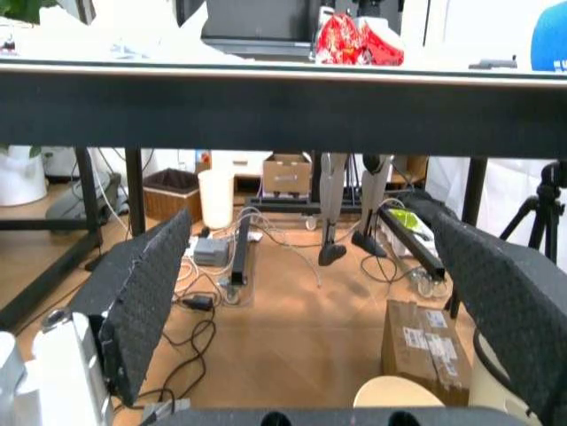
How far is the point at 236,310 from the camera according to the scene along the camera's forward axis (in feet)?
4.34

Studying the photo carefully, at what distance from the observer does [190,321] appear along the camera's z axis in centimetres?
124.5

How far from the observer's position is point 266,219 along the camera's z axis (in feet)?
6.89

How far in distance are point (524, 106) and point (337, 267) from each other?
58.29 inches

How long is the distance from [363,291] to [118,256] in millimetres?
1489

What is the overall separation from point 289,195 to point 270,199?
16.7 centimetres

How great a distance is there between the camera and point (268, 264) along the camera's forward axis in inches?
64.85

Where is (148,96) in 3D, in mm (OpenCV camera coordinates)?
(-95, -63, 200)

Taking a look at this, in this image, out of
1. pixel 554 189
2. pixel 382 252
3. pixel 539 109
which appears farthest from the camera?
pixel 382 252

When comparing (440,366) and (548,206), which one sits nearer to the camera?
(440,366)

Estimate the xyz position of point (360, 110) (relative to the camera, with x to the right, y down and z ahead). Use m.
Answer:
(0.055, -0.056, 0.205)

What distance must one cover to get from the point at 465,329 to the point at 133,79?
4.682ft

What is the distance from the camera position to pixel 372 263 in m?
1.70

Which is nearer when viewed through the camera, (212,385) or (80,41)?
(80,41)

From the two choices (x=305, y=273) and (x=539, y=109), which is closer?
(x=539, y=109)

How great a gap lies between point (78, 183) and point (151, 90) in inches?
90.77

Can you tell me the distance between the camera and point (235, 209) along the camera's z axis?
7.204 feet

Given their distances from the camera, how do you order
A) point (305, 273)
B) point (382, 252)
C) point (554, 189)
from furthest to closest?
1. point (305, 273)
2. point (382, 252)
3. point (554, 189)

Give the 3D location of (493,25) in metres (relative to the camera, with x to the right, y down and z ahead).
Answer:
(1.242, -0.840, 1.677)

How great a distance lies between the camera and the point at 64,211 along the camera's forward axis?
1816 mm

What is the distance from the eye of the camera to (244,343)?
1.17 meters

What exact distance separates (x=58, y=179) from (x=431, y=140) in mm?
3238

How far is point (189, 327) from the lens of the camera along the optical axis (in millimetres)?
1218
